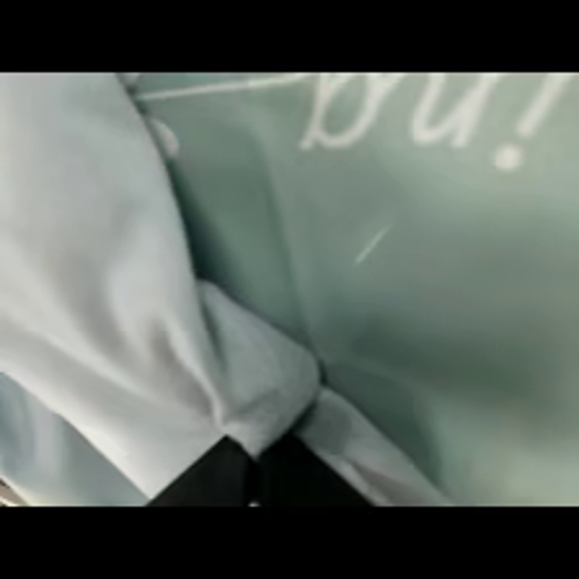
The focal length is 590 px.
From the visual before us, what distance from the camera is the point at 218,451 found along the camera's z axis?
15.9 centimetres

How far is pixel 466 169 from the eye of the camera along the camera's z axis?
0.340 feet

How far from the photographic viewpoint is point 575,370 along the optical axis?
4.41 inches

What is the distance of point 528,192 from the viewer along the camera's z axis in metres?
0.10
